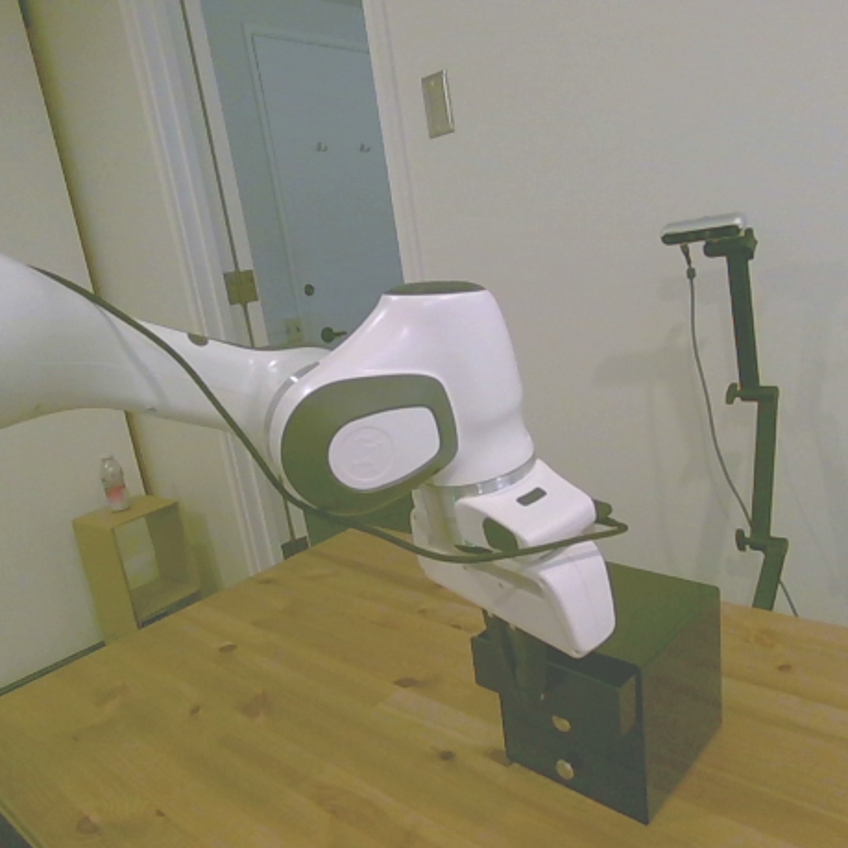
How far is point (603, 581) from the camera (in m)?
0.48
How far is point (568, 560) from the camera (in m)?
0.47
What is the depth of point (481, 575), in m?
0.55
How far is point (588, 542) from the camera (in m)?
0.49
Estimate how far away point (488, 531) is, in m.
0.48
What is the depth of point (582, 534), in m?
0.49
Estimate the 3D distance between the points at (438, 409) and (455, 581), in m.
0.19
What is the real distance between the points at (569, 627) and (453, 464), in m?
0.13
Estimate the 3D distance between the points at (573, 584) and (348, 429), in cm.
17.6
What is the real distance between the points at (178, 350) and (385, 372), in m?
0.15
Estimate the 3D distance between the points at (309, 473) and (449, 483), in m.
0.10
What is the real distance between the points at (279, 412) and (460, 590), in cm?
22.5
